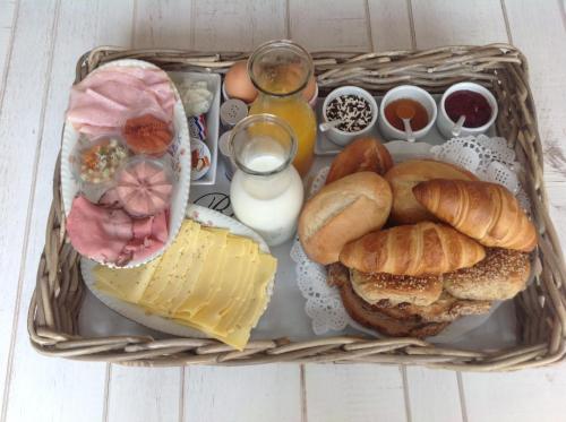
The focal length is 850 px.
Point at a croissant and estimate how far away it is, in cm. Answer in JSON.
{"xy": [412, 250], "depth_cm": 78.9}
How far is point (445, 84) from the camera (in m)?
0.968
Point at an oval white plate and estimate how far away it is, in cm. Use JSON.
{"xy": [174, 154], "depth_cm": 89.9}
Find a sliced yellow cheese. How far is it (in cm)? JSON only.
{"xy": [200, 282], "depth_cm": 85.8}
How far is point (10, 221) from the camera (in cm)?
100.7
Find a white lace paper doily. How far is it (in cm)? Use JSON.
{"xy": [454, 153], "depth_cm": 91.8}
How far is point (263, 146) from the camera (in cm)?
83.4
